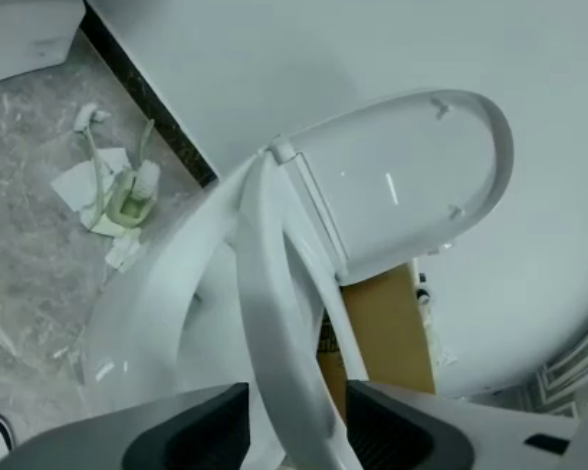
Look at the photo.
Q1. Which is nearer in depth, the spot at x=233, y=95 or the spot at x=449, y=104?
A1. That would be the spot at x=449, y=104.

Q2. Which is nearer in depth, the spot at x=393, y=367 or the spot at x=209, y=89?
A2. That would be the spot at x=393, y=367.

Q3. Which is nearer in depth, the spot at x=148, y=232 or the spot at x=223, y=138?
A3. That would be the spot at x=148, y=232.

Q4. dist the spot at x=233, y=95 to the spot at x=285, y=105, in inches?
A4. Roughly 6.7 inches in a straight line.

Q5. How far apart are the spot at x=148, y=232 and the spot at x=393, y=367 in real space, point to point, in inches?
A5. Estimated: 29.2 inches.

